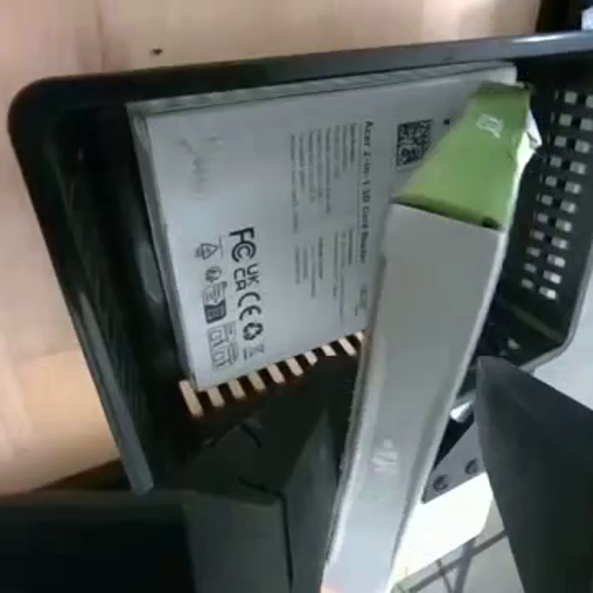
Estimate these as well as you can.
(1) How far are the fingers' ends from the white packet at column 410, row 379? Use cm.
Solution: roughly 3.0cm
